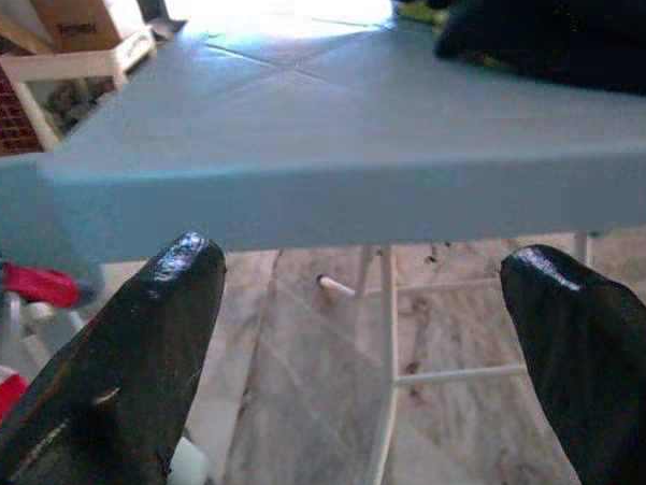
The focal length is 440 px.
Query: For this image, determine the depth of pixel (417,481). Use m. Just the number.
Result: 0.799
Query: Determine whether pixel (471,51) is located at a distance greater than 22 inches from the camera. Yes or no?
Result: no
